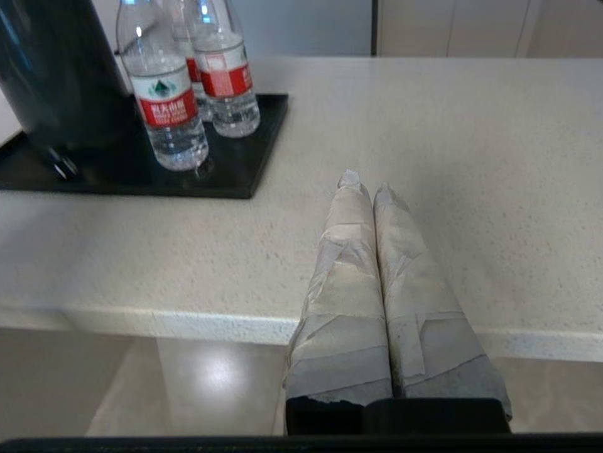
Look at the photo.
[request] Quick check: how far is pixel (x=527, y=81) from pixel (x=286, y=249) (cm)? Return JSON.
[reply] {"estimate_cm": 49.8}
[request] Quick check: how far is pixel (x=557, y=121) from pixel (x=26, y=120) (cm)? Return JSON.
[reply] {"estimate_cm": 67.8}
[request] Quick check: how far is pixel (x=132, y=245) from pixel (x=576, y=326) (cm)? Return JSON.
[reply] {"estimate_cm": 39.6}
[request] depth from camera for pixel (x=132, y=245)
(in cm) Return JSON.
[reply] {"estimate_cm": 39.5}
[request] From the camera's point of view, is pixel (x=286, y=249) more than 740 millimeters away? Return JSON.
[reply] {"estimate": false}
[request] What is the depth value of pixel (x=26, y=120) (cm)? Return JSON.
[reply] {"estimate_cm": 51.6}
